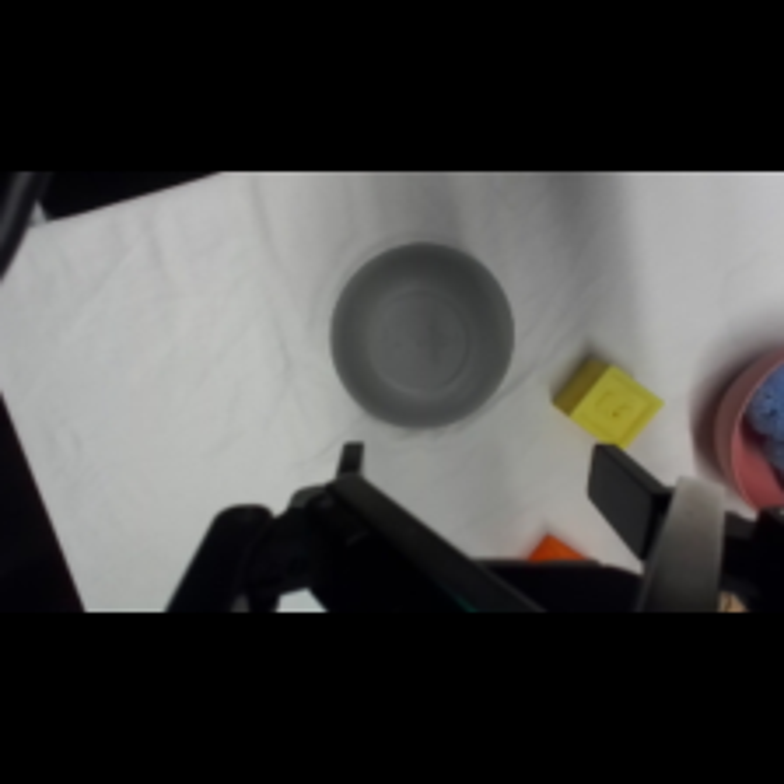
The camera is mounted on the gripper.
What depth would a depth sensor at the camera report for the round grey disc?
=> About 13.6 inches.
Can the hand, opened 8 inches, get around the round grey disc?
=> Yep.
